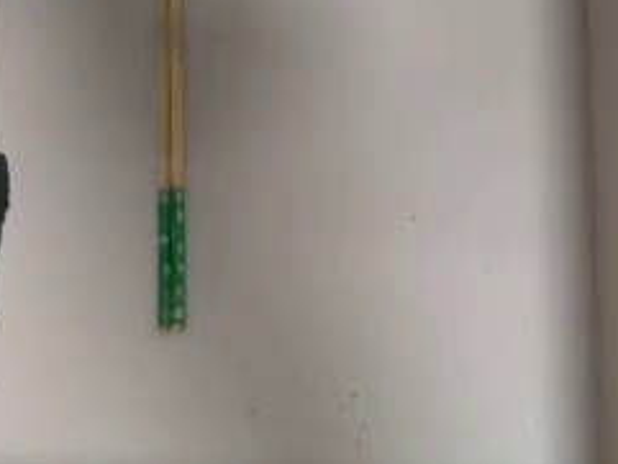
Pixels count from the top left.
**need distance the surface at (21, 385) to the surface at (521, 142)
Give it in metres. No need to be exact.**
0.30 m.

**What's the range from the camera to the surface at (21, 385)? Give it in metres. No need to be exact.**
0.43 m.

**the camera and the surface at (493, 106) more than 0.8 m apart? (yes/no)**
No.

